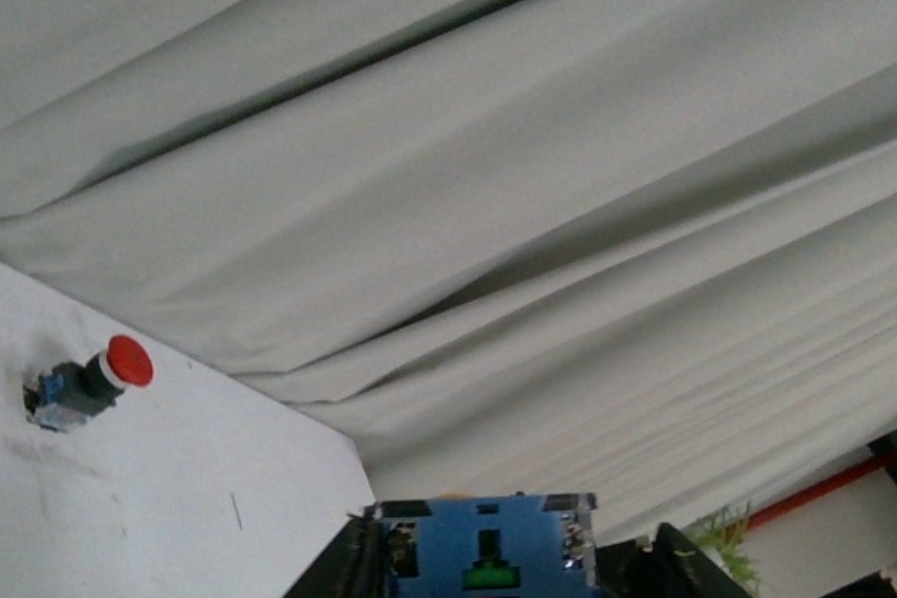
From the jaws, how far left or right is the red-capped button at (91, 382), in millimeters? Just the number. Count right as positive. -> -233
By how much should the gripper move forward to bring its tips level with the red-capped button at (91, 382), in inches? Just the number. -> 12.1
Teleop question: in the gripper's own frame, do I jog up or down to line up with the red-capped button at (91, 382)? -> down
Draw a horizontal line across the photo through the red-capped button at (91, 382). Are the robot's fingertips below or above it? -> below
